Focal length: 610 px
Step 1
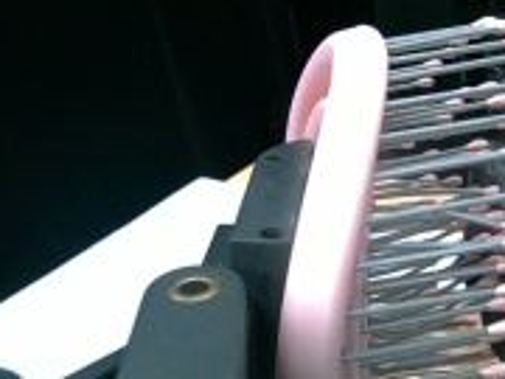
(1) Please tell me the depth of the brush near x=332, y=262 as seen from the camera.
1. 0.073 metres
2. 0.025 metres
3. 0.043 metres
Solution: 1
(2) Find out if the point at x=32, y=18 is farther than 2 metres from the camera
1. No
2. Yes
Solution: 1
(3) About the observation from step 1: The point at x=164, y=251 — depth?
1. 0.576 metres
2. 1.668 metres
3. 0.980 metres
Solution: 1
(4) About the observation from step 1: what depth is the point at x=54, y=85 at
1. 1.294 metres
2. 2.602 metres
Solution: 1
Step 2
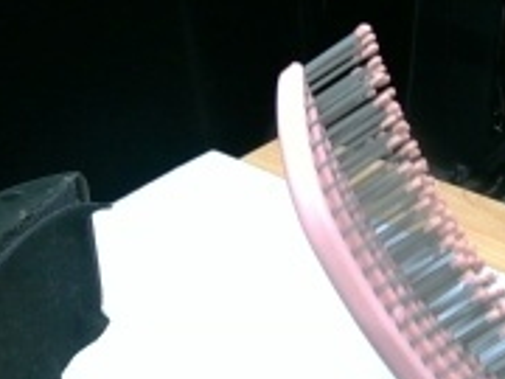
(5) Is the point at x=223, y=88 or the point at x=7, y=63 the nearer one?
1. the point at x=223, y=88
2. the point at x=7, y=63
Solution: 2
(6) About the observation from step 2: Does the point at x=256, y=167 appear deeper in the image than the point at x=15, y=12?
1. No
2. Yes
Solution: 1
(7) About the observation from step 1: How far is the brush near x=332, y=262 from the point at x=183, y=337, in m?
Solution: 0.019 metres
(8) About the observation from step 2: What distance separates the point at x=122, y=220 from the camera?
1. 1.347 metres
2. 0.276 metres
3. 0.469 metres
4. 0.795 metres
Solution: 3
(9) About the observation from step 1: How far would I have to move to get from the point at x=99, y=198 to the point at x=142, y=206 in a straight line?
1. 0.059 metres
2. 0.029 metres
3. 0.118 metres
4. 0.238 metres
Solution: 3
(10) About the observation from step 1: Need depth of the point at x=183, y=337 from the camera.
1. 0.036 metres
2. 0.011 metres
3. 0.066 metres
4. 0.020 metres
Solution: 3
